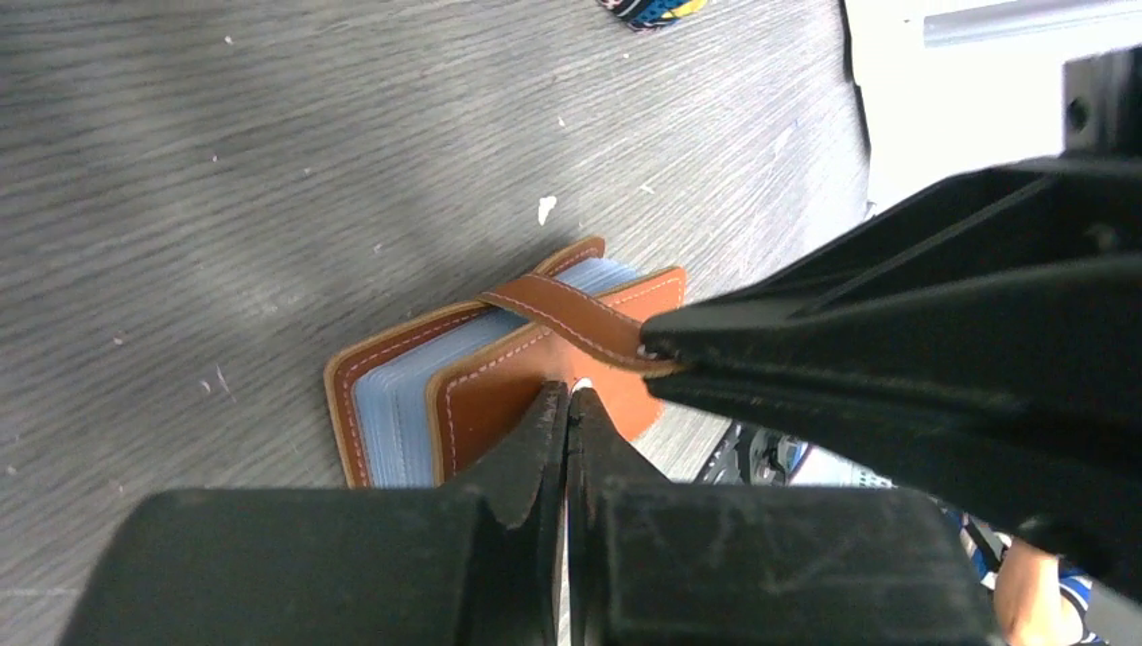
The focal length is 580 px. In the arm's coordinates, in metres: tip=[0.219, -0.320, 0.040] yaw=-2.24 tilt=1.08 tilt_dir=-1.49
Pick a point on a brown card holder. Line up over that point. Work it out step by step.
Brown card holder: at (577, 343)
Where the gripper would land: (471, 373)
Gap right in the picture ≈ -0.007 m (measured parallel to the ground, though from here the point appears right of the landing spot)
Gap up in the picture ≈ 0.017 m
Picture right, in the arm's axes = (cos(yaw), sin(yaw)) = (cos(-2.24), sin(-2.24)) = (-0.620, -0.784)
Picture up, in the arm's axes = (-sin(yaw), cos(yaw)) = (0.784, -0.620)
Move = gap right × picture right + gap up × picture up = -0.007 × (-0.620, -0.784) + 0.017 × (0.784, -0.620) = (0.018, -0.005) m
New position = tip + move = (0.219, -0.320) + (0.018, -0.005) = (0.237, -0.325) m
Distance to move = √(0.018² + (-0.005)²) = 0.019 m
Already lined up (within 0.02 m)? 0.019 < 0.02, so yes
